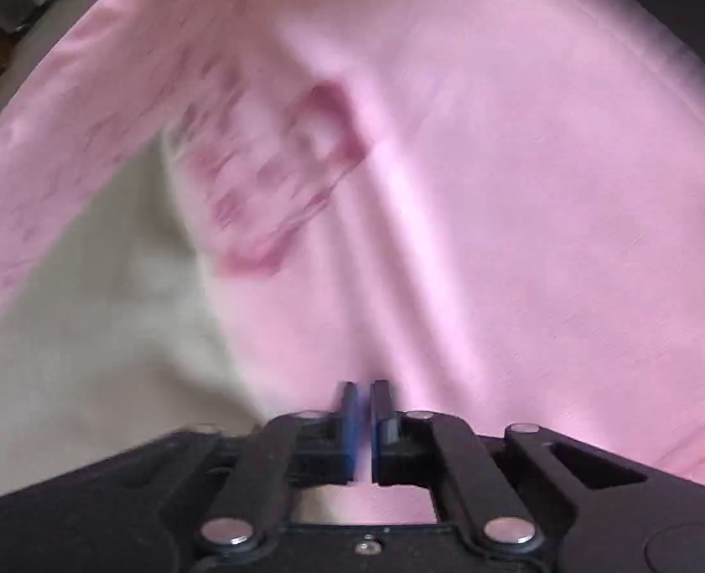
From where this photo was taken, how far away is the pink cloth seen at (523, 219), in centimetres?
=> 15.0 cm
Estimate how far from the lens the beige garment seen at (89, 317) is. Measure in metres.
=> 0.226 m
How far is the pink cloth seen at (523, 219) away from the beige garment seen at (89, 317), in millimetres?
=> 211 mm
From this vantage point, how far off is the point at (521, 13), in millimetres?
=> 169 mm
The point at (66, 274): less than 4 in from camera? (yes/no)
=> no
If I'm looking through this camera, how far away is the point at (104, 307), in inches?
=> 8.7 in
